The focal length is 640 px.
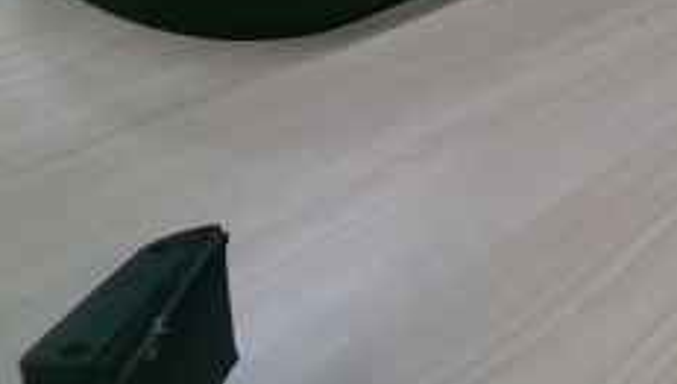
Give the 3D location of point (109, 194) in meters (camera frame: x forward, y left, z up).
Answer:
(0.168, 0.057, -0.001)

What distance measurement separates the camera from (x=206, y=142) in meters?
0.181

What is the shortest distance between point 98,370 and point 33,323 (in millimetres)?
95

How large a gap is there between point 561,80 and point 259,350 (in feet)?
0.453

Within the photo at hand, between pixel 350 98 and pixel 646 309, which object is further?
pixel 350 98

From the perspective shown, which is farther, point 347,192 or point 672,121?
point 672,121

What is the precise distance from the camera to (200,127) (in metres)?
0.183

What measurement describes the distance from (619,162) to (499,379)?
8.8cm

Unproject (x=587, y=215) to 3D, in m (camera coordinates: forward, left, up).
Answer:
(0.186, -0.075, -0.007)

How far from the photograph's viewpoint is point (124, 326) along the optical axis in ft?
0.235

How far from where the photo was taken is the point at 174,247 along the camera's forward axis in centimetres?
9.1

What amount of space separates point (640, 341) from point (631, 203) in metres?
0.046

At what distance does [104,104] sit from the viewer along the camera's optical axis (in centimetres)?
18.3

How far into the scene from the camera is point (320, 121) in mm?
191

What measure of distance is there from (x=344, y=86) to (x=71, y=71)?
0.252 ft

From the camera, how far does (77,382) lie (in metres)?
0.065

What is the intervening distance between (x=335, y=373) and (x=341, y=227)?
0.132ft

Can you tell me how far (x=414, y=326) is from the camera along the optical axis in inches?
6.27

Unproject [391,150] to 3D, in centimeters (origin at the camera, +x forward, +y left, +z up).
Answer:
(18.9, -1.6, 1.2)

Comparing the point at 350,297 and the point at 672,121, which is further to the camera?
the point at 672,121

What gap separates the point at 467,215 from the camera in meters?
0.180

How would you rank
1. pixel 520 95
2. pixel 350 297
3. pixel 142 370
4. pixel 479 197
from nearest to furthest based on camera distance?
pixel 142 370
pixel 350 297
pixel 479 197
pixel 520 95

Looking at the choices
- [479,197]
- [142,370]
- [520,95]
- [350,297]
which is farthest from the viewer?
[520,95]
